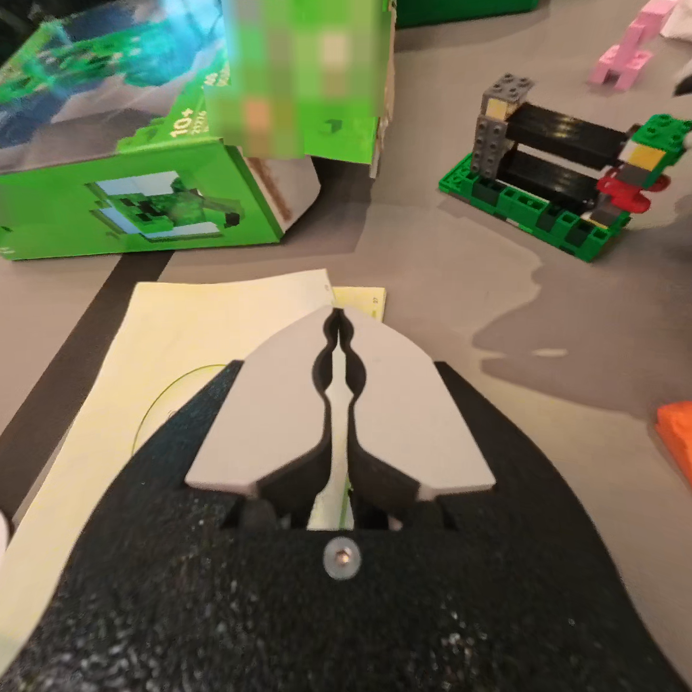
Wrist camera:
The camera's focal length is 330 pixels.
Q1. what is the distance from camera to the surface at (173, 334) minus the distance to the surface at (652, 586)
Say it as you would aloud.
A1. Eight centimetres

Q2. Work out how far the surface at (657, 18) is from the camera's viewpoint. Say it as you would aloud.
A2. Eighteen centimetres

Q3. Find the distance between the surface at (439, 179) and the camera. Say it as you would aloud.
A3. Twenty-one centimetres

